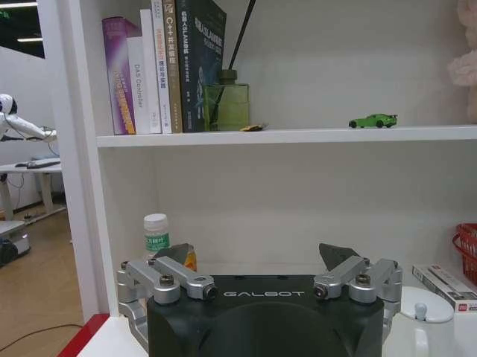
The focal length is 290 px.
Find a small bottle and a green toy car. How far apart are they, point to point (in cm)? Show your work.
Small bottle: at (227, 98), depth ≈ 57.0 cm
Green toy car: at (380, 120), depth ≈ 50.8 cm
Gap in the image plane ≈ 27.5 cm
Depth gap = 57.0 − 50.8 = 6.2 cm
Straight-line distance = √(gap in the image plane² + depth gap²) = √(27.5² + 6.2²) = 28.2 cm
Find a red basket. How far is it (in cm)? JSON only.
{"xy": [464, 241], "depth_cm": 63.3}
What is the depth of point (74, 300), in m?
1.929
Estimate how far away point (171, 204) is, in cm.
76.3
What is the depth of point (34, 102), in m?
4.092
